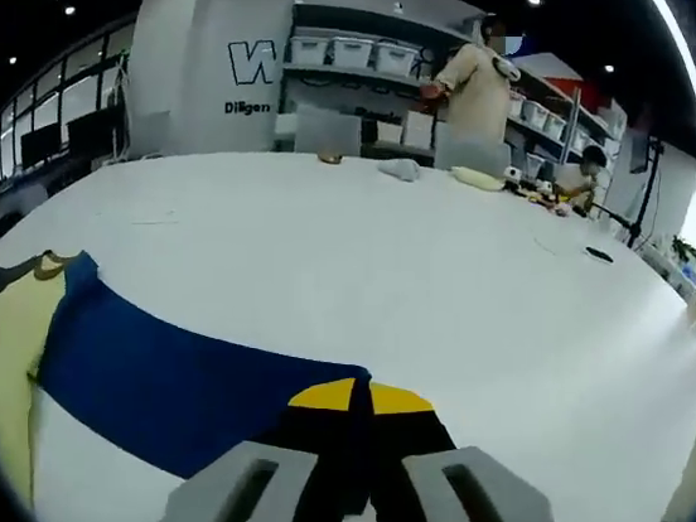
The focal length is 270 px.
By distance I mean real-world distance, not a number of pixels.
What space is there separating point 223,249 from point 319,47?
1946 mm

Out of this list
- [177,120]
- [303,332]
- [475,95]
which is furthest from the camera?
[177,120]

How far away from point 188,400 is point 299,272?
0.622ft

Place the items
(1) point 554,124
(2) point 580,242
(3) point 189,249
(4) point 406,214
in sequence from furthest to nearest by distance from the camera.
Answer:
(1) point 554,124 > (2) point 580,242 > (4) point 406,214 > (3) point 189,249

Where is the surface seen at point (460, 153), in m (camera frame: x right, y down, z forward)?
(0.492, -0.474, 1.025)

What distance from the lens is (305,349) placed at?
0.689ft

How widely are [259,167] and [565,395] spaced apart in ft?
2.65

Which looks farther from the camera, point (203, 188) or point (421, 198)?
point (421, 198)

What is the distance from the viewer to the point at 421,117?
6.243ft

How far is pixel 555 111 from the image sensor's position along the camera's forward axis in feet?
7.16

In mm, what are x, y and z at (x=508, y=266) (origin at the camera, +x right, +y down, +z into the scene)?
(258, 9, 374)

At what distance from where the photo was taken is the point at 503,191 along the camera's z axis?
911 mm

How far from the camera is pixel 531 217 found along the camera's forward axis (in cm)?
66.4

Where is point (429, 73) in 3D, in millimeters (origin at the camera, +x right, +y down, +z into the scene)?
(815, -1912, 2130)

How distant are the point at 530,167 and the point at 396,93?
1655 mm

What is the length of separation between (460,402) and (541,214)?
838 mm

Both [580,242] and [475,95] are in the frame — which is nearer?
[580,242]

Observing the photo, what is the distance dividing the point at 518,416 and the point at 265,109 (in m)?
2.67

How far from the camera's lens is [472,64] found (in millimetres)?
1020

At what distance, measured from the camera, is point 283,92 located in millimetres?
2066

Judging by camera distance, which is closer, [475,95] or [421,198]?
[421,198]

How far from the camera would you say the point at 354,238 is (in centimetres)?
38.7

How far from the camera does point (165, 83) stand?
5.002 ft
